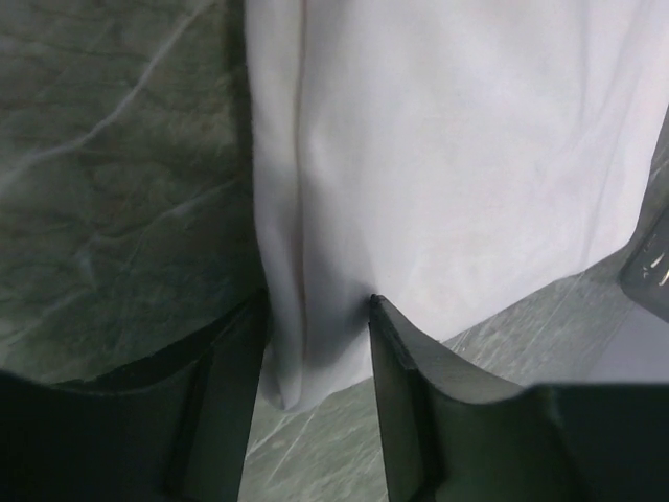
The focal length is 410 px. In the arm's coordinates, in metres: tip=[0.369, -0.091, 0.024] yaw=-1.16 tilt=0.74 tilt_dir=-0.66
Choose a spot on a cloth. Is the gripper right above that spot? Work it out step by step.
Cloth: pixel (454, 151)
Going straight down, the gripper lands at: (316, 302)
Offset right in the image ≈ 0.058 m
Offset up in the image ≈ 0.047 m
Image right, in the arm's axes = (cos(yaw), sin(yaw)) = (cos(-1.16), sin(-1.16)) = (0.399, -0.917)
Image up, in the arm's axes = (-sin(yaw), cos(yaw)) = (0.917, 0.399)
Move = offset right · image right + offset up · image up = 0.058 · (0.399, -0.917) + 0.047 · (0.917, 0.399) = (0.066, -0.034) m
Goal = tip + move = (0.369, -0.091) + (0.066, -0.034) = (0.435, -0.125) m
Length of the move = √(0.066² + (-0.034)²) = 0.074 m
Lined up (within 0.02 m)? 0.074 ≥ 0.02, so no
